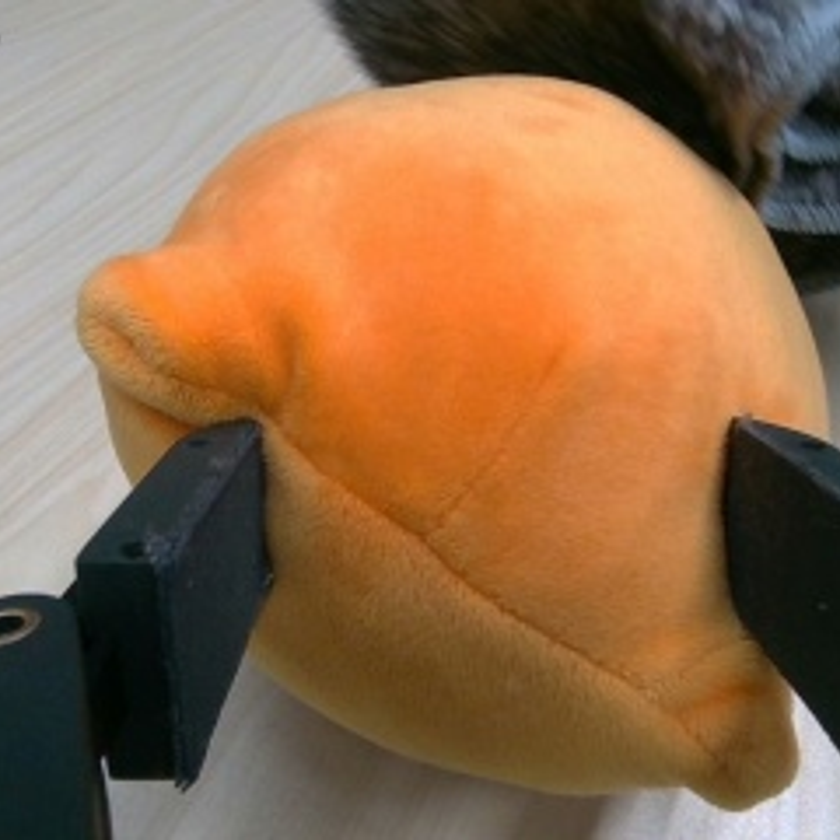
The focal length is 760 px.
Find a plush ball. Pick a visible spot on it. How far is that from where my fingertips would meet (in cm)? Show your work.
Where the fingertips would meet: at (491, 471), depth: about 11.4 cm
Plush ball: at (474, 386), depth: about 8.2 cm
Ahead = object depth - fingertip depth = 8.2 - 11.4 = -3.2 cm
Right of the fingertips: about -0.4 cm
Down from the fingertips: about -1.1 cm
Distance = sqrt(ahead^2 + right^2 + down^2) = sqrt((-3.2)^2 + (-0.4)^2 + (-1.1)^2) = 3.4 cm
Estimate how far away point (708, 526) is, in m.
0.089
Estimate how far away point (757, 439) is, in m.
0.084
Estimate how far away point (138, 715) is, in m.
0.065
